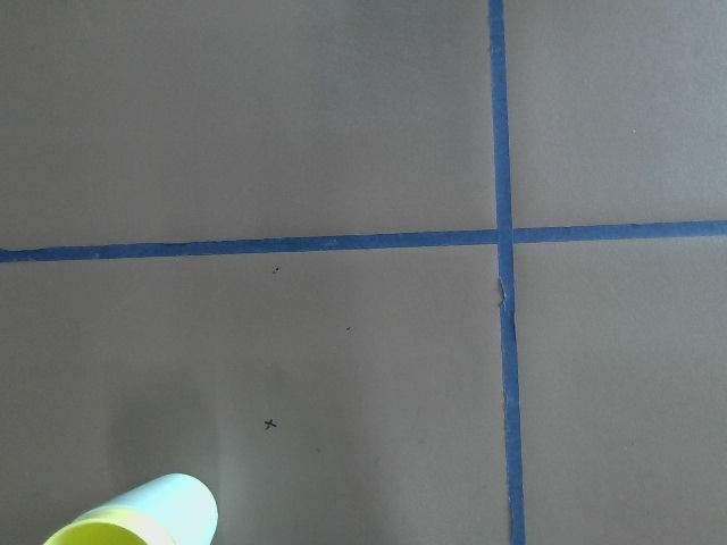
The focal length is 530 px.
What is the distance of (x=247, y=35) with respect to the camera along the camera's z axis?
37.5 centimetres

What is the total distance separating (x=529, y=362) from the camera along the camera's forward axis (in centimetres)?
35.5

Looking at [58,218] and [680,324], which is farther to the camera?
[58,218]

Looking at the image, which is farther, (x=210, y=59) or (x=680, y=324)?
(x=210, y=59)

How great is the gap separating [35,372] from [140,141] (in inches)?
7.12

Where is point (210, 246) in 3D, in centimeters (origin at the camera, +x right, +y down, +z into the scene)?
(-10.9, -1.7, 37.0)

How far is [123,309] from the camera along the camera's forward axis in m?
0.371

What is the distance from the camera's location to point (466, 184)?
362 mm

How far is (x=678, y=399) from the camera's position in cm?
35.0

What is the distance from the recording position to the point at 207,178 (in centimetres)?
37.2

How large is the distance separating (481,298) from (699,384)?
6.10 inches

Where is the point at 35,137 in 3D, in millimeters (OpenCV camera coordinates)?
(-239, -96, 380)

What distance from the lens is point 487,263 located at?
1.180ft

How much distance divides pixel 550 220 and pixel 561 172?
0.034 metres

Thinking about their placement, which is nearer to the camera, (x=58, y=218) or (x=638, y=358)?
(x=638, y=358)

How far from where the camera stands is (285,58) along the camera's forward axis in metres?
0.373

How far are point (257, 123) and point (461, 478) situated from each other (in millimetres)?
283

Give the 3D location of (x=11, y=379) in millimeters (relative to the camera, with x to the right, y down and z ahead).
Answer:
(-252, 78, 373)

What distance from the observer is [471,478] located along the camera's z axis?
0.354m

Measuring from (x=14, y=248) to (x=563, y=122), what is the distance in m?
0.399

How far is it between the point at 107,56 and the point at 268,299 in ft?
0.697
